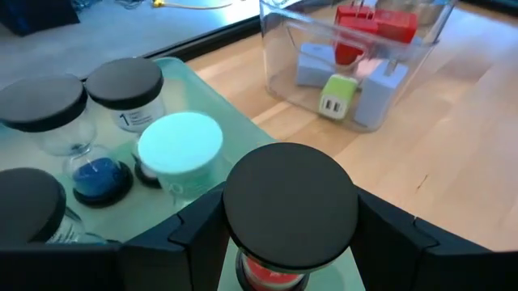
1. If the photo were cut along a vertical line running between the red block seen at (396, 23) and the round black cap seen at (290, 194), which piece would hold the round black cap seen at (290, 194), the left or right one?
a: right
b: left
b
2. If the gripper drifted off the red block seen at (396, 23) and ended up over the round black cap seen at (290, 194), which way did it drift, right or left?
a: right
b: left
b
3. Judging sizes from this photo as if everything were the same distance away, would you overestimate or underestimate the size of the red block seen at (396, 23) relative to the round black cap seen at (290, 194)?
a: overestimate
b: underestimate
b
